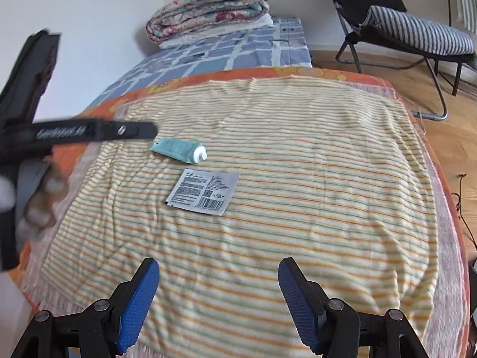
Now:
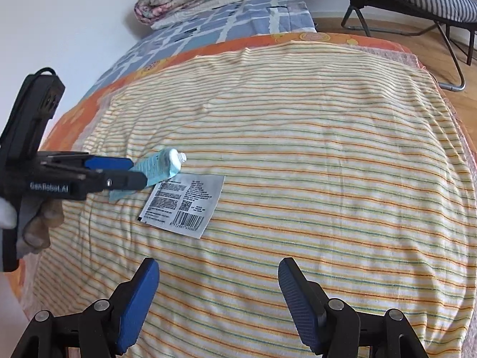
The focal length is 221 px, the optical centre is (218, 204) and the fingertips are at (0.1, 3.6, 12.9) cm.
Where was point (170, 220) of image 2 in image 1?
[195, 203]
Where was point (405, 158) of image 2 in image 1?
[373, 165]
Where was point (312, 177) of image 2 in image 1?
[303, 177]
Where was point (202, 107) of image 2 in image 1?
[217, 123]
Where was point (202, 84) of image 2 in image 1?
[216, 105]
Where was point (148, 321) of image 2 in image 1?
[173, 283]
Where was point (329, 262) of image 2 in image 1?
[317, 232]
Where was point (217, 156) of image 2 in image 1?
[231, 160]
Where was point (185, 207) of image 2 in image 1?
[207, 194]
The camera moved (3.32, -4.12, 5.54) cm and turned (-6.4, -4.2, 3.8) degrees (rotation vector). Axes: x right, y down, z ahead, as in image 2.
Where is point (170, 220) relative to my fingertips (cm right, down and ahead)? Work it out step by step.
Match in image 1: (195, 203)
Lens distortion: small
With the camera's turn undone = (195, 203) rotated by (6.4, 4.2, -3.8) degrees = (210, 179)
Shift in y = 179 − 220 = -41 px
Pixels from centre = 179 − 204 = -25 px
Depth = (focal length × move down − pixels from centre × move ahead) ÷ shift = (221 × (-4.12) − (-25) × 5.54) ÷ (-41) = (-910.52 − (-138.5)) ÷ (-41) = -772.02 ÷ (-41) = 18.8 cm
Right of the camera = (x − centre x) × depth ÷ focal length = (170 − 218) × 18.8 ÷ 221 = -4.1 cm
Down from the camera = (y − centre y) × depth ÷ focal length = (220 − 204) × 18.8 ÷ 221 = 1.4 cm
Offset = (right, down, depth) − fingertips = (-4.1, 1.4, 18.8) − (0.1, 3.6, 12.9) = (-4.2, -2.2, 5.9) cm
If I closed now, would that point be between the fingertips? no
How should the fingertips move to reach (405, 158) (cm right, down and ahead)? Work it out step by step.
Match in image 1: (373, 165)
Lens distortion: large, but it has little effect on this depth
With the camera's turn undone = (373, 165) rotated by (6.4, 4.2, -3.8) degrees = (400, 124)
Shift in y = 124 − 158 = -34 px
Pixels from centre = 124 − 204 = -80 px
Depth = (focal length × move down − pixels from centre × move ahead) ÷ shift = (221 × (-4.12) − (-80) × 5.54) ÷ (-34) = (-910.52 − (-443.2)) ÷ (-34) = -467.32 ÷ (-34) = 13.7 cm
Right of the camera ≈ 16.3 cm
Down from the camera ≈ -4.0 cm
Offset = (right, down, depth) − fingertips = (16.3, -4.0, 13.7) − (0.1, 3.6, 12.9) = (16.2, -7.6, 0.8) cm
If I closed now, would that point be between the fingertips? no
